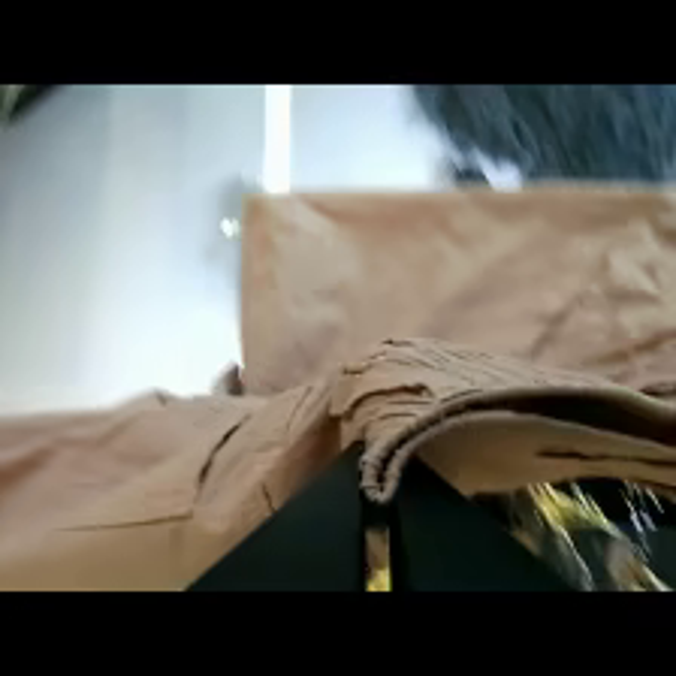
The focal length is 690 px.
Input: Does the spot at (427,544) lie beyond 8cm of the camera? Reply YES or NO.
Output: YES.
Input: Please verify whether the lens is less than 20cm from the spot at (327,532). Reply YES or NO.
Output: YES.
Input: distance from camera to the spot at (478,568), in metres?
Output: Approximately 0.104m.
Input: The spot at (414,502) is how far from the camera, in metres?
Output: Approximately 0.129m.
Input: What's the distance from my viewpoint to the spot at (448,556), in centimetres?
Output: Approximately 10.8cm.
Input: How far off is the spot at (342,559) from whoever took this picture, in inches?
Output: Approximately 4.3in.
